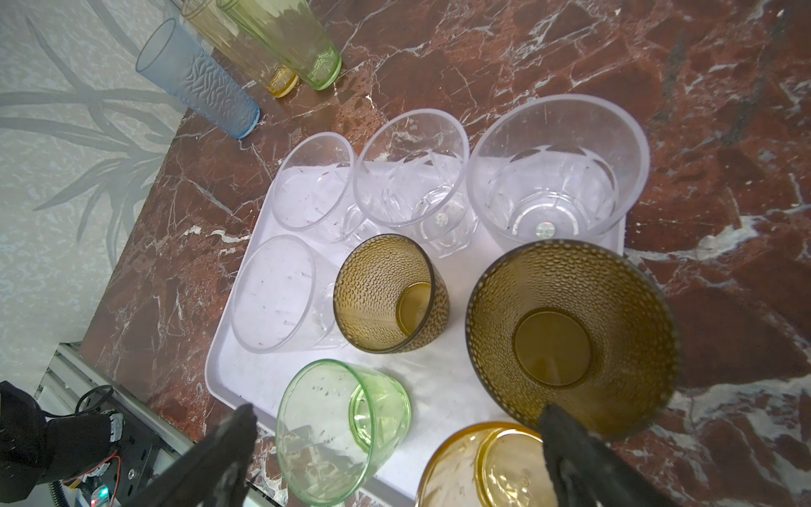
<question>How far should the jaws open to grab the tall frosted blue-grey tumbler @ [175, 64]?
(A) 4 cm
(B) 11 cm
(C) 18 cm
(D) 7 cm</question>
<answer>D</answer>
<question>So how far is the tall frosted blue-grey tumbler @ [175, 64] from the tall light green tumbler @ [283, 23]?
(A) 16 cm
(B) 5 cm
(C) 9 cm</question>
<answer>A</answer>
